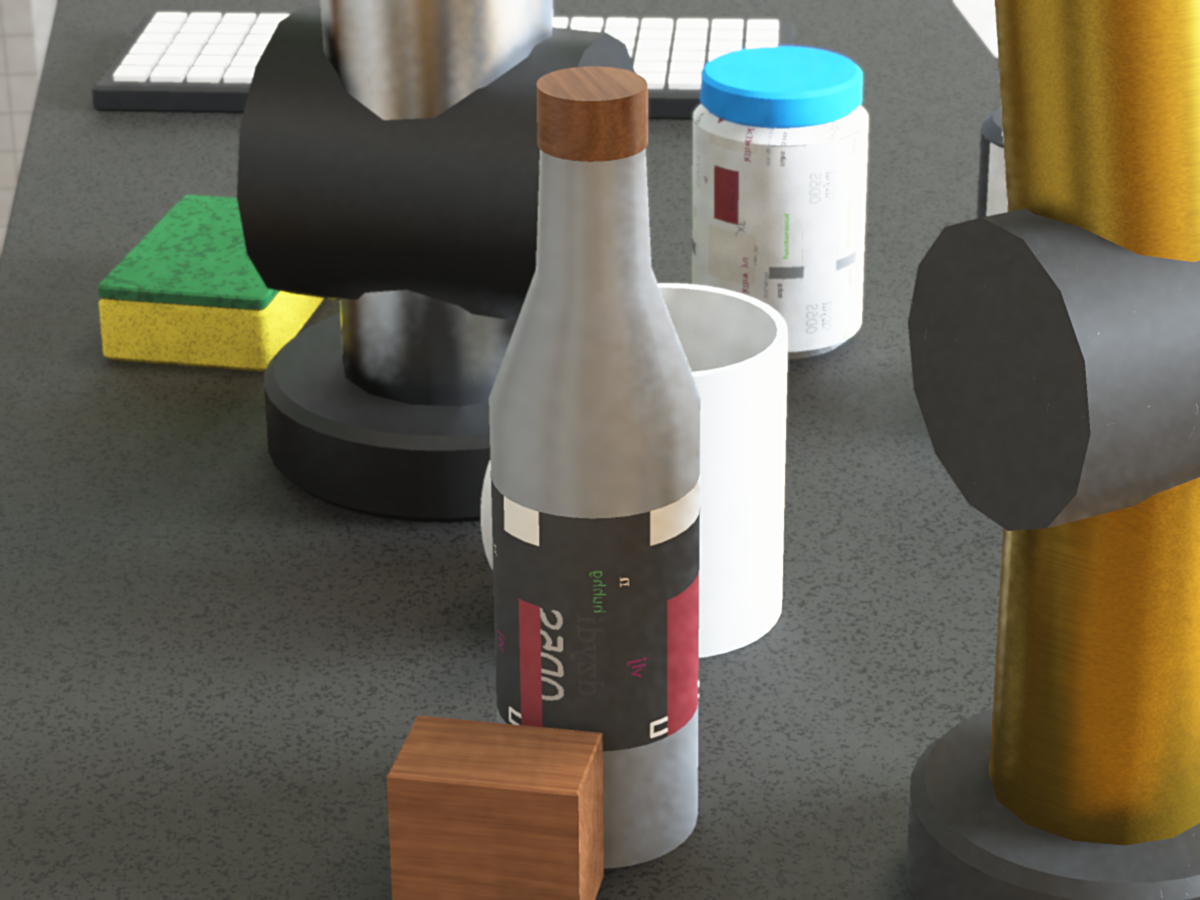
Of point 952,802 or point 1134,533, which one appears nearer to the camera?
point 1134,533

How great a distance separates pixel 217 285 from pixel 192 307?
14 millimetres

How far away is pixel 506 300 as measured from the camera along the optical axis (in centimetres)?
104.0

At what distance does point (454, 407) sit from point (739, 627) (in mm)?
158

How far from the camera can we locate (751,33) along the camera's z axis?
155.0 centimetres

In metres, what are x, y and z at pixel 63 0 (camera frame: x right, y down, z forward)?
(-0.309, -0.259, 1.676)

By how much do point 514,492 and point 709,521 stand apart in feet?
0.485

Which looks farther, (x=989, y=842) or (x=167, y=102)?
(x=167, y=102)

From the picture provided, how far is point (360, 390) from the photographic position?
3.557 feet

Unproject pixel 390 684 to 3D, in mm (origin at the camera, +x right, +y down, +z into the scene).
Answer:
(-69, 77, 955)

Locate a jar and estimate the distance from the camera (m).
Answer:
(783, 188), 1.158 m

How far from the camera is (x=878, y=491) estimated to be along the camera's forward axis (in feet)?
3.554

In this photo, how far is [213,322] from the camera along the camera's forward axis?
1.182m

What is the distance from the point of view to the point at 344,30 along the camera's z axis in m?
1.022

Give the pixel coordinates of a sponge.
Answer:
(196, 295)

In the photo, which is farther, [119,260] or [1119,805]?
[119,260]

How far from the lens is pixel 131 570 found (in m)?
1.030

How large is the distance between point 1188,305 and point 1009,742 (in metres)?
0.146

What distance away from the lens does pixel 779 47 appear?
3.936 ft
